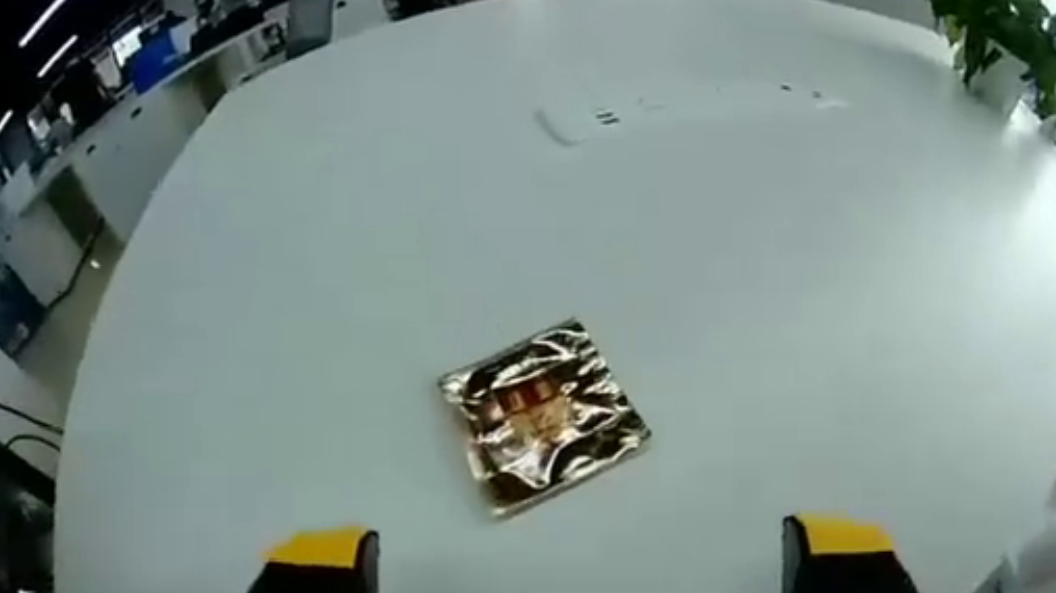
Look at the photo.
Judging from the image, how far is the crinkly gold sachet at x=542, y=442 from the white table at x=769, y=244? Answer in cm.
The segment joining the crinkly gold sachet at x=542, y=442 and the white table at x=769, y=244 has a length of 15.4 cm.

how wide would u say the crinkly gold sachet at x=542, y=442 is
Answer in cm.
The estimated width of the crinkly gold sachet at x=542, y=442 is 6.1 cm.

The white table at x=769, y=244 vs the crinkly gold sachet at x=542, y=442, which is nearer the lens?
Of the white table at x=769, y=244 and the crinkly gold sachet at x=542, y=442, the shallower in depth is the crinkly gold sachet.

